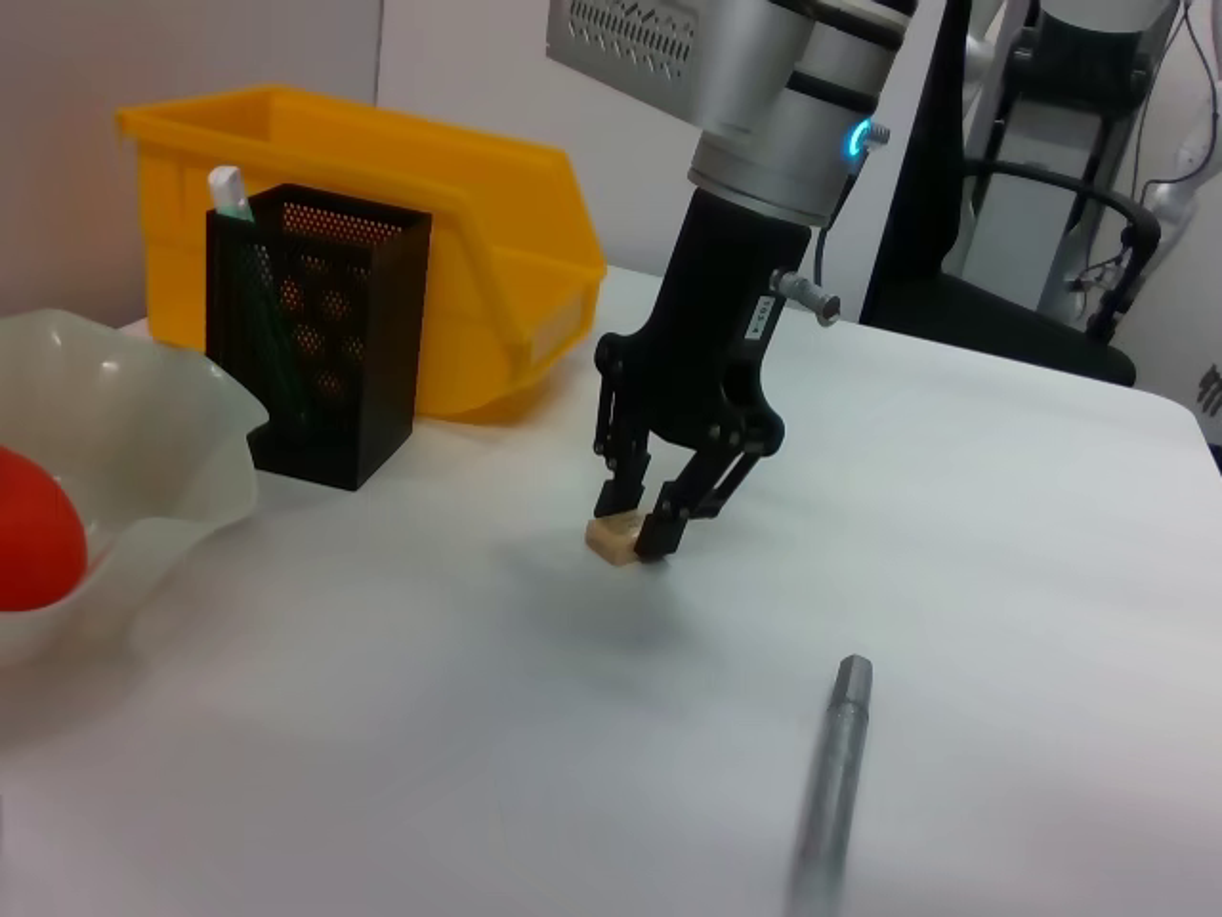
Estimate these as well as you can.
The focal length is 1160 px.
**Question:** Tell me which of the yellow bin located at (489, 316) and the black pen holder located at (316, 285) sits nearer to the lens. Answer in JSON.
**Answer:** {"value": "black pen holder"}

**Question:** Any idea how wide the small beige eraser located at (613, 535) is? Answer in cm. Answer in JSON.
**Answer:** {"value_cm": 2.1}

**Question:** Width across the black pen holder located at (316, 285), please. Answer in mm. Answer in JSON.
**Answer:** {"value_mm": 94}

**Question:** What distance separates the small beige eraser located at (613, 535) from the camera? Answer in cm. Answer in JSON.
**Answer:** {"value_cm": 48.2}

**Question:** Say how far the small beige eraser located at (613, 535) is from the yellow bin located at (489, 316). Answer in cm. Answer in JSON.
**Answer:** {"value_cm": 12.8}

